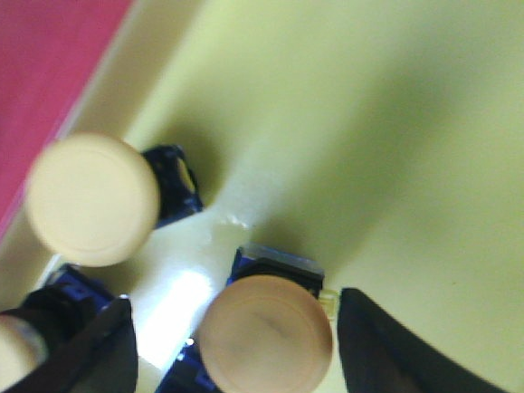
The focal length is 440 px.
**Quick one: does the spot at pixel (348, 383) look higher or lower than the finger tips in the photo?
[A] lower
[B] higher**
A

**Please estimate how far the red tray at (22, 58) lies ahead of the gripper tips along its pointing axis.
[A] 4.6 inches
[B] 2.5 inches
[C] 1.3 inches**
A

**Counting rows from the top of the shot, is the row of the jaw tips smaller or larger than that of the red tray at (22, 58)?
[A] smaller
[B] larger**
B

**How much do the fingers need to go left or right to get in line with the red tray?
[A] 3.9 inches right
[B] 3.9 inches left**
B

